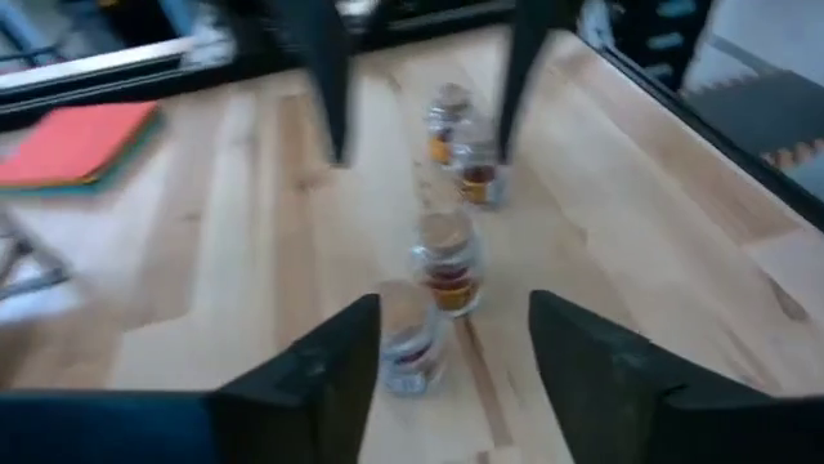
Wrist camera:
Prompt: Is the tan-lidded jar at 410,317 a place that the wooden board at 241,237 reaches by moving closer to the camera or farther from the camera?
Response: Closer

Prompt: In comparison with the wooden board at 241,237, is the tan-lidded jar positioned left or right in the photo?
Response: Right

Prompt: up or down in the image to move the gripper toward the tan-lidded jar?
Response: Down

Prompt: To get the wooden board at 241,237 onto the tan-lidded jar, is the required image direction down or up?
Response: Down

